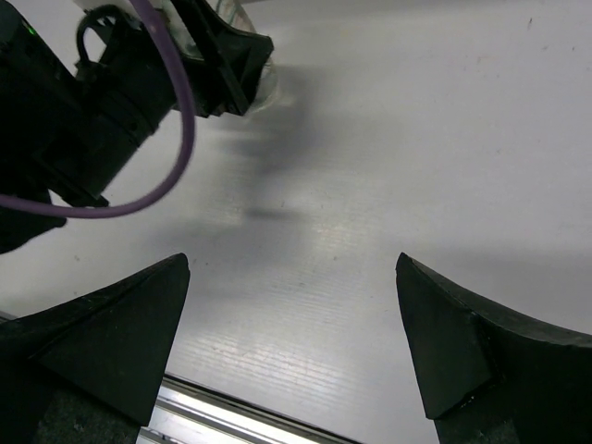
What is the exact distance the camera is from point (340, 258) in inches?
12.61

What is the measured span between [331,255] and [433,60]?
20.5cm

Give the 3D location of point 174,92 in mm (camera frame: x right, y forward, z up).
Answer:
(-91, 254, 90)

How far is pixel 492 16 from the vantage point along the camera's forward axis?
328 millimetres

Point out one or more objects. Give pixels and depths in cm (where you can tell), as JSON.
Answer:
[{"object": "metal rail", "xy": [240, 416], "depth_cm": 31.5}, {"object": "purple cable", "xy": [189, 129]}, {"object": "white table", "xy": [416, 139], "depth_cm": 32.3}]

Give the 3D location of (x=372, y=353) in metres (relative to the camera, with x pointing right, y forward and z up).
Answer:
(0.055, 0.293, -0.108)

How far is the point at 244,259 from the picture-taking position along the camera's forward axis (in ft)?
1.15

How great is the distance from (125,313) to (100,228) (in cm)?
37.9

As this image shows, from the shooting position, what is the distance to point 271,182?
1.189ft

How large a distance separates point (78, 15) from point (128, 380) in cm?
64.2

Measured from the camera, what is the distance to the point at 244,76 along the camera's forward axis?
0.28m

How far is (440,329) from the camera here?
0.10 m

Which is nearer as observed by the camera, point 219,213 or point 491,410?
point 491,410

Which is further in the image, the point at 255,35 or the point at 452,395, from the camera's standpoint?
the point at 255,35

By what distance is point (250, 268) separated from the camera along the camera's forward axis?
34.7 centimetres

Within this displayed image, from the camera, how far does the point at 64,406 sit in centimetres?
7.4

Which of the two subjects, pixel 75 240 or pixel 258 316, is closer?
pixel 258 316

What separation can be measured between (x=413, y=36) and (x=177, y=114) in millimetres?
272
